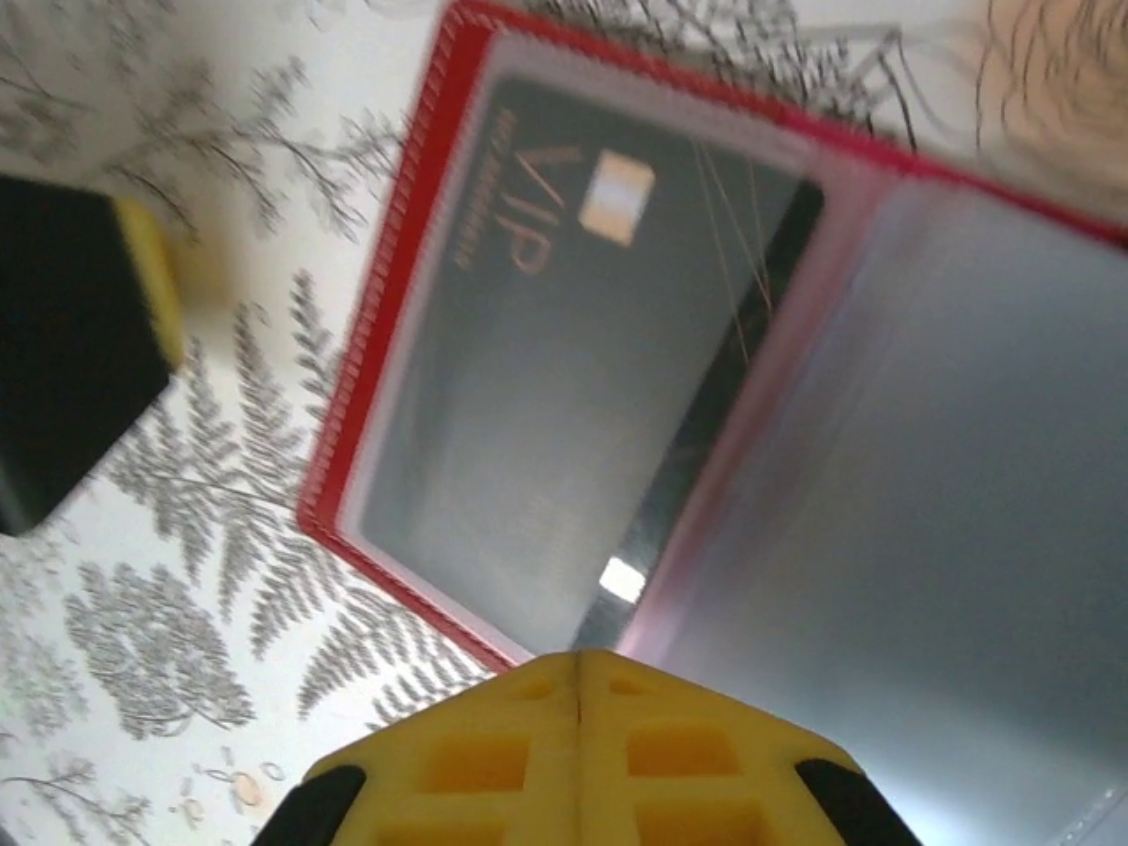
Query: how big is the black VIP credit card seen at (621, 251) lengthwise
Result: 9.2 centimeters
